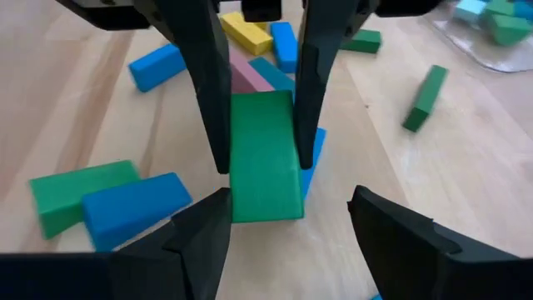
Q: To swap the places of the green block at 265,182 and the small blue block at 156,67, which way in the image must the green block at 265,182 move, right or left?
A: left
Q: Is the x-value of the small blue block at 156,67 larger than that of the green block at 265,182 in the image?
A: no
